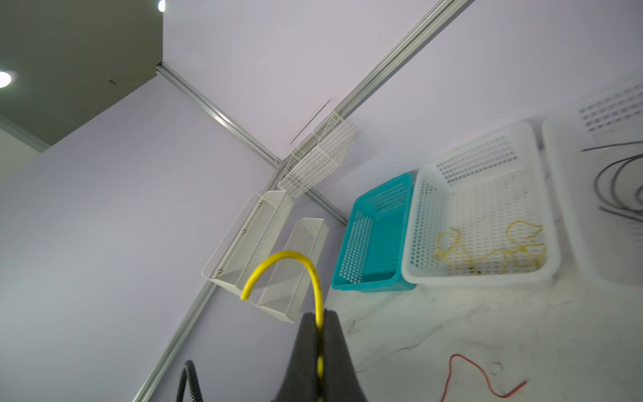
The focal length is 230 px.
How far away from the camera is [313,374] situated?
64 millimetres

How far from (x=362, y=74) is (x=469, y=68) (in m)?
0.234

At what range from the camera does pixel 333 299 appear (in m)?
0.828

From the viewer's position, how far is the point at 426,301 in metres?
0.541

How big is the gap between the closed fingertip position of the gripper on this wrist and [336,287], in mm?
622

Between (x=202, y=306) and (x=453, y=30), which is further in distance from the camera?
(x=202, y=306)

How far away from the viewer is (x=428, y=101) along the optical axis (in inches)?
22.36

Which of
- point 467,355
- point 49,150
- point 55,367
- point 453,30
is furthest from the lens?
point 49,150

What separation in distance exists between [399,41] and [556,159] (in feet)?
1.193

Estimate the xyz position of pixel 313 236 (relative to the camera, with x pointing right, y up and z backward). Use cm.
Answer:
(-1.8, -15.6, -89.9)

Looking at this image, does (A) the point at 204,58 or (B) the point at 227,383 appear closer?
(B) the point at 227,383

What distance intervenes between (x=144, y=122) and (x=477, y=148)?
991 mm

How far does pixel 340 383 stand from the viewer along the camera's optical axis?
0.197 feet

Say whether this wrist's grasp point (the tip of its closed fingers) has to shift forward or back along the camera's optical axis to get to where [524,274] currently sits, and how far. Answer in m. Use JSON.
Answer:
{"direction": "forward", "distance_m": 0.236}

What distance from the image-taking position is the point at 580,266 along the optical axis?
0.289 metres

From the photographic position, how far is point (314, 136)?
765 mm

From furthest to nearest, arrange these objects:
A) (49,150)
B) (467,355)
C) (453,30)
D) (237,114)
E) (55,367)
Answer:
(237,114) > (49,150) > (55,367) > (453,30) > (467,355)

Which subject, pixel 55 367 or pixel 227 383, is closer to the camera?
pixel 55 367

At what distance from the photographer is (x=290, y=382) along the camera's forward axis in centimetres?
6.1

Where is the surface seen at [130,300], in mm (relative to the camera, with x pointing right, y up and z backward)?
(-496, -264, -598)

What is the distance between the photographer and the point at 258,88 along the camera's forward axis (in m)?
0.733

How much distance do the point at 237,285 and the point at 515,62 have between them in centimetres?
78.5

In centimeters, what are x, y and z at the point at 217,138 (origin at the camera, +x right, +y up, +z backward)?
(-38.3, 19.8, -86.4)

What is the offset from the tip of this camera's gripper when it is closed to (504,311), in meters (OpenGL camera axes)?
(0.342, -0.149, -0.318)

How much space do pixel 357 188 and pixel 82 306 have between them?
2.828 ft

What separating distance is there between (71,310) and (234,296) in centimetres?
37.5

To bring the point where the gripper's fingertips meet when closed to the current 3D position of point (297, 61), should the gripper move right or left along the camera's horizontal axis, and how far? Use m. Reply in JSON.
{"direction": "left", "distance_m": 0.056}
